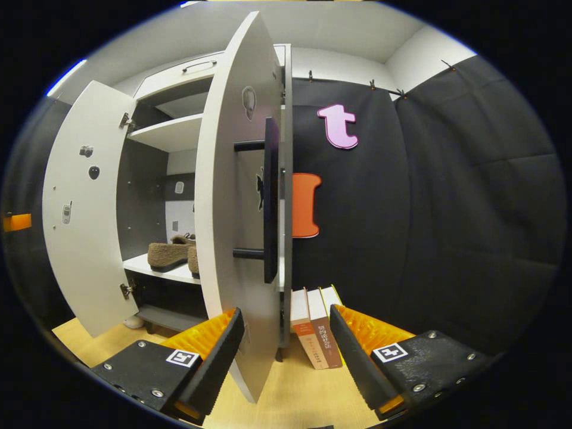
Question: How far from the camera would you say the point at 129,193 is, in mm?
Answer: 468 mm

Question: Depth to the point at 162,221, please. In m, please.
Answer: 0.677 m

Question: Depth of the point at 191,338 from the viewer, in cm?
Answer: 8.4 cm

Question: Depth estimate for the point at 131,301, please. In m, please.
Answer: 0.395 m

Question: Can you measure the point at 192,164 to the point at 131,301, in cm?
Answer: 63.8 cm

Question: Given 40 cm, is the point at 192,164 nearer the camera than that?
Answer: no

